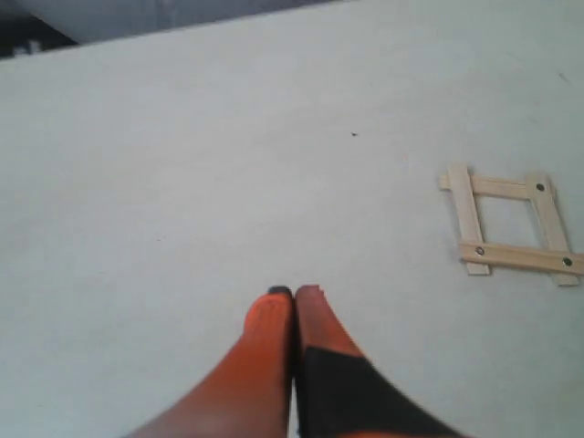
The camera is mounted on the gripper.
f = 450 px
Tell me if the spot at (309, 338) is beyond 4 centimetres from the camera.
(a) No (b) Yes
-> (b)
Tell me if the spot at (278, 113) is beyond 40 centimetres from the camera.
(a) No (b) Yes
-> (b)
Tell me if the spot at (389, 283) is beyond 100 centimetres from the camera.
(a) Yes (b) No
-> (b)
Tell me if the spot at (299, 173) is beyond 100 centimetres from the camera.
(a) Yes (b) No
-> (b)
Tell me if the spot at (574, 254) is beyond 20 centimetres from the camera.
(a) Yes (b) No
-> (a)
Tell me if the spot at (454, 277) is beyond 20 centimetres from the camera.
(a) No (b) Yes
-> (b)
